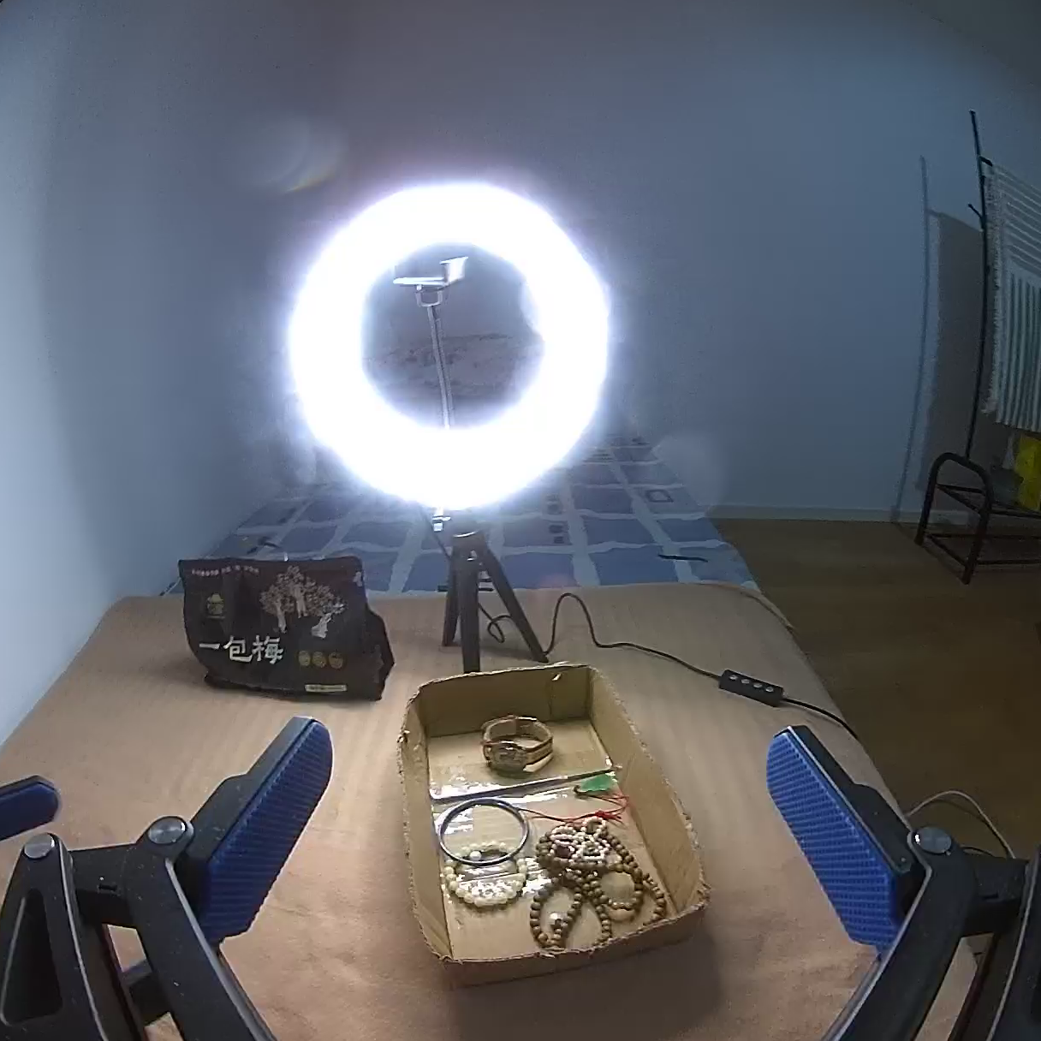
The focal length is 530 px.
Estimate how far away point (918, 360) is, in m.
1.588
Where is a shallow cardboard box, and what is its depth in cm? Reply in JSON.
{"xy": [639, 758], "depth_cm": 38.1}
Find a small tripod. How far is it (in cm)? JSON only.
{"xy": [469, 601], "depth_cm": 50.4}
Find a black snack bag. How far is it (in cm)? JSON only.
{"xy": [284, 633], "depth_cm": 50.5}
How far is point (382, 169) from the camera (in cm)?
127.3
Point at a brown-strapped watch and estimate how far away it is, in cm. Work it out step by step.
Pixel: (517, 741)
Edge pixels: (482, 747), (553, 747)
Size in pixels = 553 - 482 = 71 px
Actual size ≈ 6.0 cm
Distance from the camera = focal length * actual size / size in pixels = 530 * 6.0 / 71 = 44.8 cm
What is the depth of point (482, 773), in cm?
42.3
